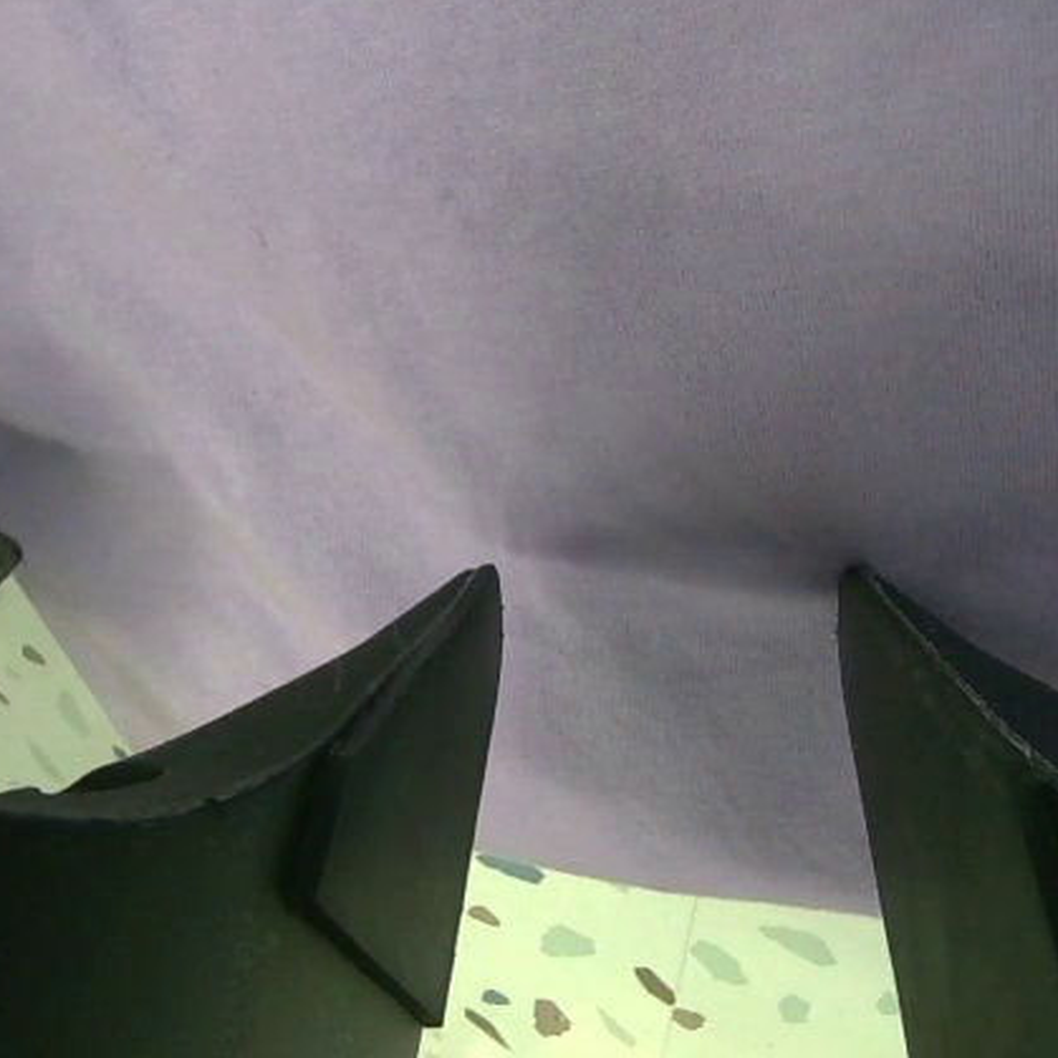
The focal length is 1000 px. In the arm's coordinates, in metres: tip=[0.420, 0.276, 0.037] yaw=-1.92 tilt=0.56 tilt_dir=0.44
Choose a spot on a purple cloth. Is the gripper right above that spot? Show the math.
Purple cloth: pixel (683, 231)
Going straight down, the gripper lands at: (672, 579)
Error right in the picture ≈ 0.005 m
Error up in the picture ≈ 0.055 m
Picture right, in the arm's axes = (cos(yaw), sin(yaw)) = (cos(-1.92), sin(-1.92)) = (-0.342, -0.940)
Picture up, in the arm's axes = (-sin(yaw), cos(yaw)) = (0.940, -0.342)
Move = error right × picture right + error up × picture up = 0.005 × (-0.342, -0.940) + 0.055 × (0.940, -0.342) = (0.050, -0.024) m
New position = tip + move = (0.420, 0.276) + (0.050, -0.024) = (0.470, 0.252) m
Length of the move = √(0.050² + (-0.024)²) = 0.055 m
Lined up (within 0.02 m)? 0.055 ≥ 0.02, so no
